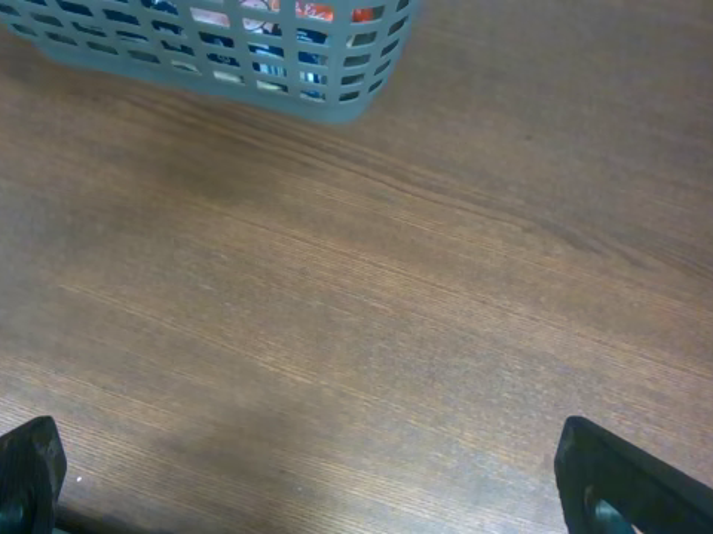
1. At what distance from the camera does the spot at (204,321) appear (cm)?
The distance from the camera to the spot at (204,321) is 37.0 cm.
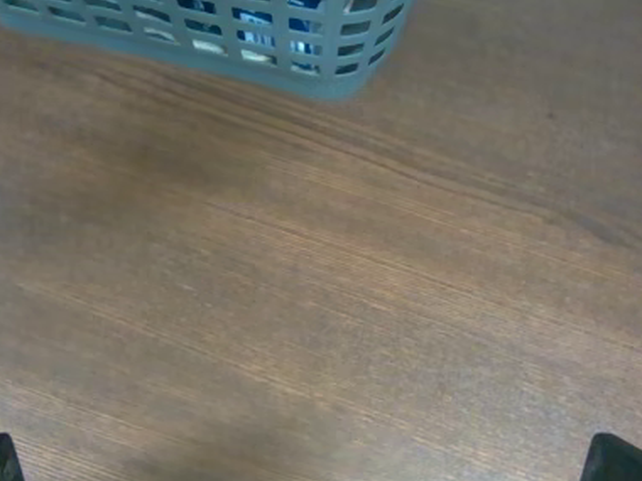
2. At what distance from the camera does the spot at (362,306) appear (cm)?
The distance from the camera to the spot at (362,306) is 38.5 cm.
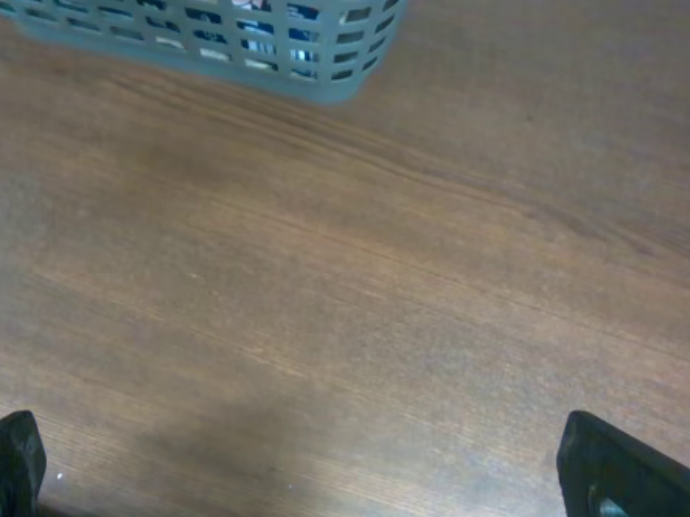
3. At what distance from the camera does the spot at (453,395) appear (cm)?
The distance from the camera to the spot at (453,395) is 37.2 cm.
